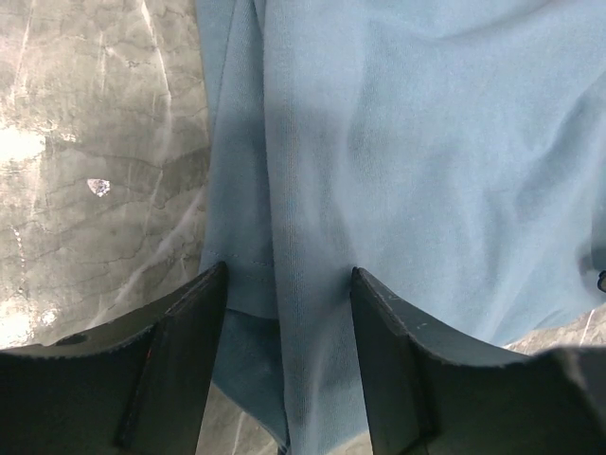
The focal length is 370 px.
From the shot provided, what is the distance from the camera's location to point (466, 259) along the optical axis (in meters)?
0.19

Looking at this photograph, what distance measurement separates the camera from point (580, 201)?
0.23 meters

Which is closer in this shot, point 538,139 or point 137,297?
point 137,297

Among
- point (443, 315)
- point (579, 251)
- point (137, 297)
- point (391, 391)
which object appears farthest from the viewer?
point (579, 251)

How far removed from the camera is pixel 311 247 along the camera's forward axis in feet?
0.48

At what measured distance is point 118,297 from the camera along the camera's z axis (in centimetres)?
13.9

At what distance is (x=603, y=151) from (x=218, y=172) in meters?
0.23

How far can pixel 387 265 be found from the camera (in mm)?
170

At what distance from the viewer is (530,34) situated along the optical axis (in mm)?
181

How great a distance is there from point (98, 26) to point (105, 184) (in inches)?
2.08

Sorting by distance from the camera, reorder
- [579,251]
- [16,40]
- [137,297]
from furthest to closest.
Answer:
[579,251] > [137,297] > [16,40]

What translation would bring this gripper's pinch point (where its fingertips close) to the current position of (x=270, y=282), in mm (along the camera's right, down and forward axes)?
(-7, 4, 6)

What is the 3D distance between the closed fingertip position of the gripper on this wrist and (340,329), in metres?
0.03

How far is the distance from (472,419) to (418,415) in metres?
0.01

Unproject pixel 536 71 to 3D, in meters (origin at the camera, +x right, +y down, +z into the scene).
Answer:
(0.120, -0.081, 0.188)

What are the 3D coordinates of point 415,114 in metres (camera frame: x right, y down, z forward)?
(0.050, -0.051, 0.163)

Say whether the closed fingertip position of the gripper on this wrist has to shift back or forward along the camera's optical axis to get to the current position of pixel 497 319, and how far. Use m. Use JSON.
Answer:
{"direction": "forward", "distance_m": 0.057}

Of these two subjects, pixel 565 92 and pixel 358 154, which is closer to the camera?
pixel 358 154

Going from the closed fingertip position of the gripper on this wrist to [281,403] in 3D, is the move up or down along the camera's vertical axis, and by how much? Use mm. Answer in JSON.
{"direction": "down", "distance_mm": 56}

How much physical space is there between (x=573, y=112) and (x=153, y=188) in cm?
22.5

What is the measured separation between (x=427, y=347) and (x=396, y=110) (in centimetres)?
11.6

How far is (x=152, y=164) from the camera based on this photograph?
137 millimetres

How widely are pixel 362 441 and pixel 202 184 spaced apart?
0.556 feet

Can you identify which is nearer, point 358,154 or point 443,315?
point 358,154

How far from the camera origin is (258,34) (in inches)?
5.49

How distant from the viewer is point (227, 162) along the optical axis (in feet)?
0.48

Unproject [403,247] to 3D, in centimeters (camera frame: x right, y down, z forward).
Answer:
(4.7, 0.8, 17.2)
